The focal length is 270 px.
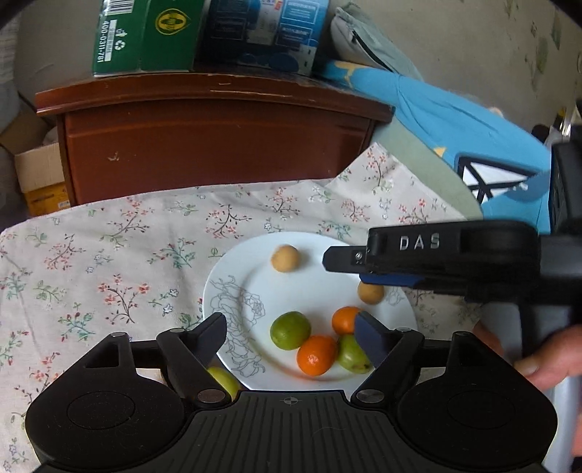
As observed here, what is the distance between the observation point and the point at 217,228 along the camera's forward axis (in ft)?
1.020

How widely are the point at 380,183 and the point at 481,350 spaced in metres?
0.371

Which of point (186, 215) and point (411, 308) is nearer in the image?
point (411, 308)

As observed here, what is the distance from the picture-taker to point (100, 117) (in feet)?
0.710

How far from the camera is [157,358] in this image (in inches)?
3.44

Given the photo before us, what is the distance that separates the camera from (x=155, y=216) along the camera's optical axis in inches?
11.64

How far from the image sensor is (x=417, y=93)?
32.9 cm

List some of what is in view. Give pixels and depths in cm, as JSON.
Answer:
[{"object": "white plate", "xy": [239, 275], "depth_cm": 25.5}, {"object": "floral cloth", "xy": [91, 261], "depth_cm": 23.0}, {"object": "brown cabinet", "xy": [218, 144], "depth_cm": 31.6}, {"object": "green fruit", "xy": [289, 330], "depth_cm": 19.9}]

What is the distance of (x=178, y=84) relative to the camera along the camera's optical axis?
227mm

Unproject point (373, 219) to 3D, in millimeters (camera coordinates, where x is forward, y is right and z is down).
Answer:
(404, 126, -49)

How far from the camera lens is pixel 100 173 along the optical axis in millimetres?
261

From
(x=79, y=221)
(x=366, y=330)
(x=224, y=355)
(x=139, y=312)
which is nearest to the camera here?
(x=366, y=330)

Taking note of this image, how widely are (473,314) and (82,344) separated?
0.428 metres

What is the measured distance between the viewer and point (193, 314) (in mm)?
223

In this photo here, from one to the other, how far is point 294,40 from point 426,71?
654mm

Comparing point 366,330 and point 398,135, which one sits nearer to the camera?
point 366,330

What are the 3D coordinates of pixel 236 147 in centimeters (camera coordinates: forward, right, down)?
(33.0, -7.2, -13.6)

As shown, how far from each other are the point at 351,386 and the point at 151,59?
35.6 cm
